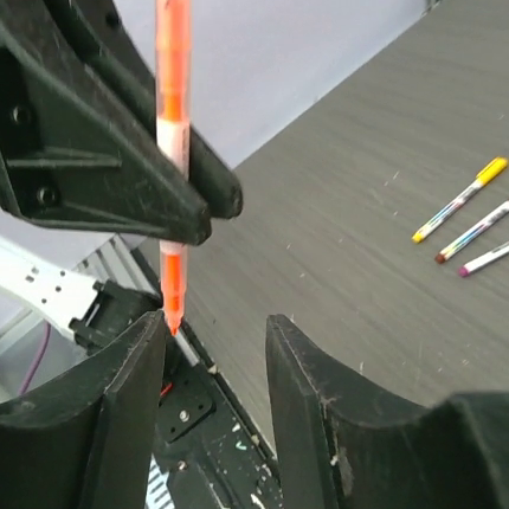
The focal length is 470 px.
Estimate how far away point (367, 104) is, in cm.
71.3
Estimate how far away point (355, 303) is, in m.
0.52
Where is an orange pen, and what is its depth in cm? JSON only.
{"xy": [175, 276], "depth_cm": 17.4}
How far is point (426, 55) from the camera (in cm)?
71.9
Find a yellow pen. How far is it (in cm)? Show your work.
Pixel: (500, 163)
Edge pixels: (412, 239), (505, 158)
Size in the image = √((505 - 412)² + (239 - 158)²) = 123 px
True size ≈ 14.2 cm
Distance from the camera = focal length · true size / size in the image = 470 · 14.2 / 123 = 54.3 cm
